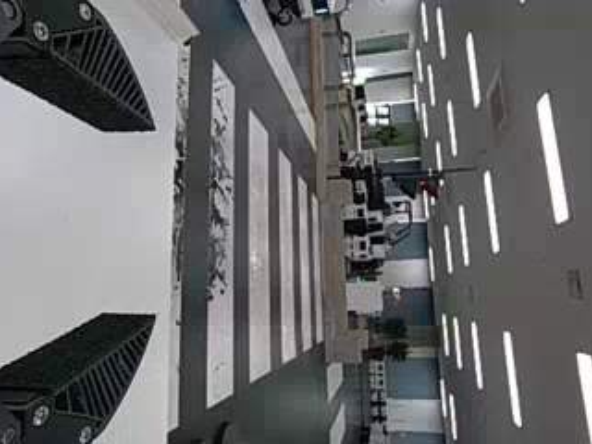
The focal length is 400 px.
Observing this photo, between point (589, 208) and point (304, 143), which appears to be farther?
point (304, 143)

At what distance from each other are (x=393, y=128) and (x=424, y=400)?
9.377 metres

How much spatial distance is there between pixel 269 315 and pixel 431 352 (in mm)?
12033

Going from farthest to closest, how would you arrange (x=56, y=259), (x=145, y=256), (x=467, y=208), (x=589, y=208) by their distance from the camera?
(x=467, y=208) > (x=589, y=208) > (x=145, y=256) > (x=56, y=259)

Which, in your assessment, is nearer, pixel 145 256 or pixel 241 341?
pixel 145 256

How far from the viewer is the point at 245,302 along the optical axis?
10.007 ft

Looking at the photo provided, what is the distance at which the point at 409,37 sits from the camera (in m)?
12.770

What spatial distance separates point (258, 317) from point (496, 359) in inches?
193.54

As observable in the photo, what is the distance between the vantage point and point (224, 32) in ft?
9.924

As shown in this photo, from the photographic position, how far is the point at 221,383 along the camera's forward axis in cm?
253.5

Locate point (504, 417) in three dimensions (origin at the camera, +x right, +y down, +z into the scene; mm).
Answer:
(3182, 2990, 6133)

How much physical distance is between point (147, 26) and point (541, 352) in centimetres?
517.4

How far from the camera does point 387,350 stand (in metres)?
14.308

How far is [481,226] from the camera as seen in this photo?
6862mm

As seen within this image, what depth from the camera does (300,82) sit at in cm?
590.6

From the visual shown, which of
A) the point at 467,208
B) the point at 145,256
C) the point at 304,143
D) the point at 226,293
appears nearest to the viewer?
the point at 145,256

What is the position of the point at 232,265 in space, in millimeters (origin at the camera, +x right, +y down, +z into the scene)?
(-453, 308, 2850)

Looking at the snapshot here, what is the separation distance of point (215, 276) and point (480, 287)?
614.2cm

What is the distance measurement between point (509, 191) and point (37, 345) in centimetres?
575.6

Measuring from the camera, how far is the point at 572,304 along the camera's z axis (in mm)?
3636

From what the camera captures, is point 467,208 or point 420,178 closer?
point 420,178

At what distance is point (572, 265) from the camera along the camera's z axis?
3584 millimetres

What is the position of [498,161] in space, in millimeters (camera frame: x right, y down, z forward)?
(2847, -847, 5644)
